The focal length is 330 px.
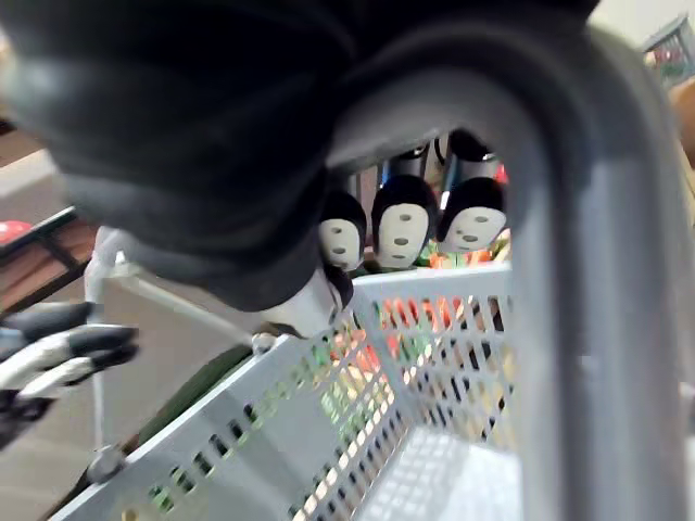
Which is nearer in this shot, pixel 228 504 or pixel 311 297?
pixel 311 297

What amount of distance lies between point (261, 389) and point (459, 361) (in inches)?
6.81

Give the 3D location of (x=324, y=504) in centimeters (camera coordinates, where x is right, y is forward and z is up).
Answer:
(-1.3, 29.0, -20.3)

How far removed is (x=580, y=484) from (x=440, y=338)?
0.809 feet

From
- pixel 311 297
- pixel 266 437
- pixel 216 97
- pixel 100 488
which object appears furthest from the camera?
pixel 266 437

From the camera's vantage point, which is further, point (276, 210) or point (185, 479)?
point (185, 479)

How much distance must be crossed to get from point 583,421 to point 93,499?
0.848ft

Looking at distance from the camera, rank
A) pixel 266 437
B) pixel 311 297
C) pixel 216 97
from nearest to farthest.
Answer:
pixel 216 97
pixel 311 297
pixel 266 437

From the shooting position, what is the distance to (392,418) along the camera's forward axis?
0.34m

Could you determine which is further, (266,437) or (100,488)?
(266,437)

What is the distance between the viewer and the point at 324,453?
30.3cm

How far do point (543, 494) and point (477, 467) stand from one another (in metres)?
0.29

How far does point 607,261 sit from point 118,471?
0.876 ft

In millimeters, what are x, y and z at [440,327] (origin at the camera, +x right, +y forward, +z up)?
(91, 293, -48)

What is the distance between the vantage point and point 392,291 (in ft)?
1.02

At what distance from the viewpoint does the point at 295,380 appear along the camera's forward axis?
0.944 feet

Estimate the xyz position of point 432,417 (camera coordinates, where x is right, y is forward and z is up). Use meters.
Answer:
(0.097, 0.337, -0.147)

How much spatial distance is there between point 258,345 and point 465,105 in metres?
0.26

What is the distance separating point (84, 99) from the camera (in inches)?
1.74

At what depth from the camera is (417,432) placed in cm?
34.9

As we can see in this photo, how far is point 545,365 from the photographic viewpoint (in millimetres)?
54

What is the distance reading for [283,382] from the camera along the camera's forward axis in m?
0.28

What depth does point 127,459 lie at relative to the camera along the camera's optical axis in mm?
211
